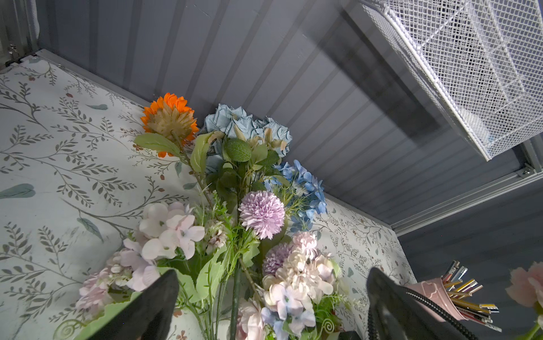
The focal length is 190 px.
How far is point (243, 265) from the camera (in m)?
0.277
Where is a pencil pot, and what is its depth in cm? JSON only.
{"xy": [430, 288], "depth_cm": 52.0}
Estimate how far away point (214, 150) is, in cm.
36.8
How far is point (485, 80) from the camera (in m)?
0.342
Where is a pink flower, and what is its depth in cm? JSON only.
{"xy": [261, 207], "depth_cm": 26.0}
